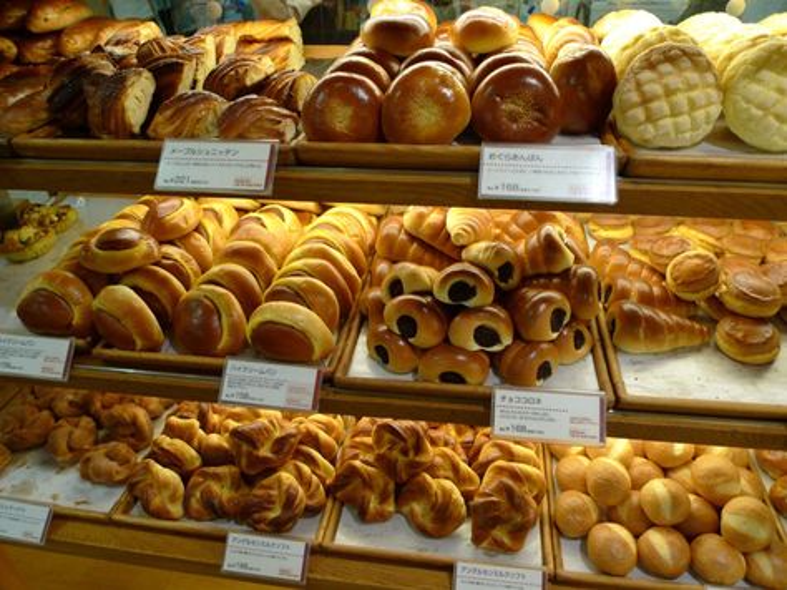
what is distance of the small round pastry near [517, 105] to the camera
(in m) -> Maybe 0.929 metres.
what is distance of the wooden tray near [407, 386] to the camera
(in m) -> Maybe 1.063 metres.
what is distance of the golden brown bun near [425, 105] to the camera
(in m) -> Maybe 0.931 metres.
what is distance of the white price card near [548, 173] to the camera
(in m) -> Maybe 0.909 metres.
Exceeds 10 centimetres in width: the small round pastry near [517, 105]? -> No.
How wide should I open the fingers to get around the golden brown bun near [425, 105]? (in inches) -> 3.6 inches, roughly.
